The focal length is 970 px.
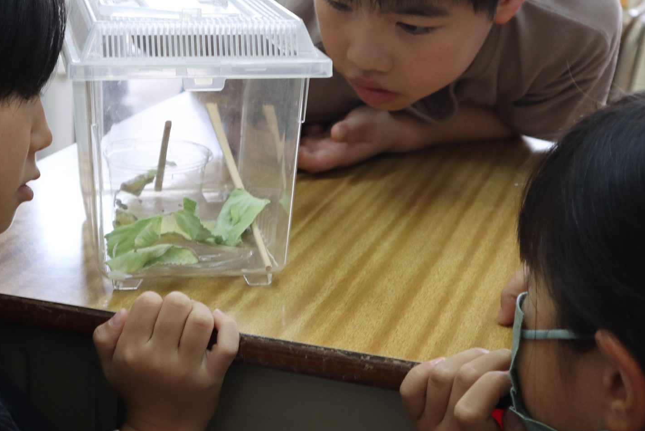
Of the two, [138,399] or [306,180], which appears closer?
[138,399]

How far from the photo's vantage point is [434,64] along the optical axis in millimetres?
1154

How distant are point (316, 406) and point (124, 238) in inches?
8.7

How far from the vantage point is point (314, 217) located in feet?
3.38

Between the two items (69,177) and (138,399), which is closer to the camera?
(138,399)

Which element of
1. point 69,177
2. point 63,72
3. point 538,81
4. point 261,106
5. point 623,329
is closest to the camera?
point 623,329

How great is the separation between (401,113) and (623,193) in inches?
27.9

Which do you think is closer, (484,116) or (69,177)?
(69,177)

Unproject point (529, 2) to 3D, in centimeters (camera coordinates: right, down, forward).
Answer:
(27, -28, 128)

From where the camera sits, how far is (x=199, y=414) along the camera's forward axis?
2.50 feet

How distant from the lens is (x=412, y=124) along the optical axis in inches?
49.9

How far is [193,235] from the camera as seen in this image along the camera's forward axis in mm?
850

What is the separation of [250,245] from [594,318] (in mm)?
354

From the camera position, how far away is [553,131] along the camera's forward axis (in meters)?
1.37

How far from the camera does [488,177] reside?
1203 millimetres

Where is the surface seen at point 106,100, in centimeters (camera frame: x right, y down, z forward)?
(-19, -10, 85)

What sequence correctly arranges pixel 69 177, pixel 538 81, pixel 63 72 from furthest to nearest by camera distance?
pixel 63 72, pixel 538 81, pixel 69 177

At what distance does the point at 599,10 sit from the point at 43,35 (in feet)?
2.78

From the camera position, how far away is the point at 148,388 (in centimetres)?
74

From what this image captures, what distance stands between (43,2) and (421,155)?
0.66 metres

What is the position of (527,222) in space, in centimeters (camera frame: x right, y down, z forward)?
(14, 0, 67)

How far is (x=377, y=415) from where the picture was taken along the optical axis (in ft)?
2.50

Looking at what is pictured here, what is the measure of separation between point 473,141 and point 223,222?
584 mm
